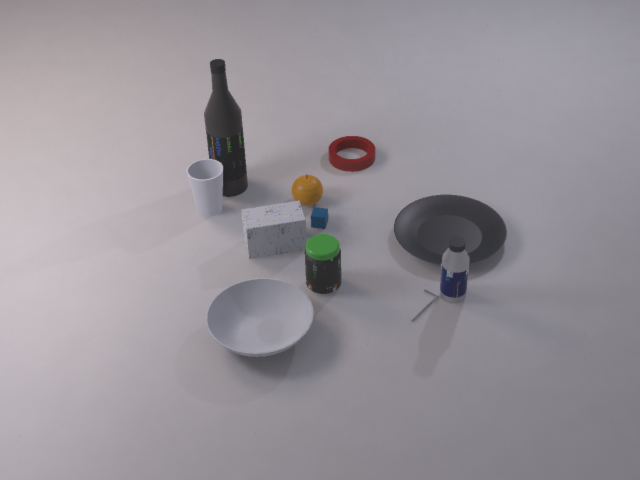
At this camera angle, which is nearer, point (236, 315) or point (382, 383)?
point (382, 383)

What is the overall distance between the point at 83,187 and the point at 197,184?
12.01 inches

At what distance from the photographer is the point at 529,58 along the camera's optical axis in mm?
2486

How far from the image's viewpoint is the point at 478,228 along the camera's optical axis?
1.967 meters

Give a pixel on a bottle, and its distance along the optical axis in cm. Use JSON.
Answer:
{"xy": [225, 132], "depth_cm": 197.0}

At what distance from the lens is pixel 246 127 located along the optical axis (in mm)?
2276

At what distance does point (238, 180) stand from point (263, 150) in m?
0.171

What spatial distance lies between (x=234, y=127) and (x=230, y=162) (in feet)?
0.270

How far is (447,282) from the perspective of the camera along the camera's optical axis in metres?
1.781

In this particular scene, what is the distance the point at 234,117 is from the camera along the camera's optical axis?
1962mm

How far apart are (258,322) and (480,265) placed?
447 mm

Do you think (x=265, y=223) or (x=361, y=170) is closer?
(x=265, y=223)

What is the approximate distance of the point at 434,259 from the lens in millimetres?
1882

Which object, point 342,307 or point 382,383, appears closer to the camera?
point 382,383

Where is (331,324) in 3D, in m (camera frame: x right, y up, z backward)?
(0.021, -0.153, -1.775)

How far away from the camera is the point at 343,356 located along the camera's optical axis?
171.4 centimetres

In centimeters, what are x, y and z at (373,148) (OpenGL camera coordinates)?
(11.8, 20.2, -215.6)

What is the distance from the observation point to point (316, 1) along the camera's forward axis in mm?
2757

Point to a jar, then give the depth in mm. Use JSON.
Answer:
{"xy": [323, 264], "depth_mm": 1782}
